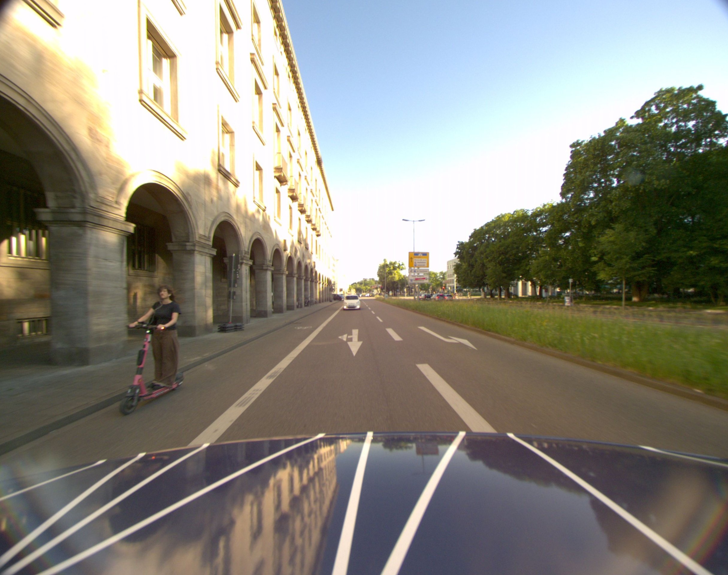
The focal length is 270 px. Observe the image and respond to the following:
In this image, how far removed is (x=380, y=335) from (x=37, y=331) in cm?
1030

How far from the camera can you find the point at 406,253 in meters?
25.5

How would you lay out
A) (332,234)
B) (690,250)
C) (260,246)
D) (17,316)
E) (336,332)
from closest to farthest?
1. (17,316)
2. (336,332)
3. (260,246)
4. (690,250)
5. (332,234)

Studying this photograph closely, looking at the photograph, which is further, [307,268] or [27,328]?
[307,268]

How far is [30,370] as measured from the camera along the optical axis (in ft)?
18.7

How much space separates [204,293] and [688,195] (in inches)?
1585

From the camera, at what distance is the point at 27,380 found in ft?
16.7

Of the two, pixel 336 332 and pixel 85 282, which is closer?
pixel 85 282

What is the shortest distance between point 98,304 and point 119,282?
0.68 metres

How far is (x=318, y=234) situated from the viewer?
1423 inches

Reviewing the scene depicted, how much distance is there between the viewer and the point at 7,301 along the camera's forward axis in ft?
23.2

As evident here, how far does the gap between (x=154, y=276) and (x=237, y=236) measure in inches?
155

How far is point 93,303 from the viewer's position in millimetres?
5696

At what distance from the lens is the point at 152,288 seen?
39.3 feet

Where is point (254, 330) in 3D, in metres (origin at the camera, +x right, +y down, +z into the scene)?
(-4.75, 1.87, 11.93)

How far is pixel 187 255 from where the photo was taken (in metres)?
9.08

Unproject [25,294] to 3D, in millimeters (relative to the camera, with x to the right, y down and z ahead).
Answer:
(-9040, 208, 7503)

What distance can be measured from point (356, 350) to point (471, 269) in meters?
48.8

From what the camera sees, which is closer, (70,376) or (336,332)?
(70,376)

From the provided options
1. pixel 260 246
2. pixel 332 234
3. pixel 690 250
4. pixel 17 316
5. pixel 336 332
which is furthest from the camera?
pixel 332 234

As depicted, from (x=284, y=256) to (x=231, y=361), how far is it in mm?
14185

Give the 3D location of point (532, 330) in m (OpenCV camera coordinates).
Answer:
(4.59, 1.18, 7.29)

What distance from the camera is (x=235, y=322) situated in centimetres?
1285
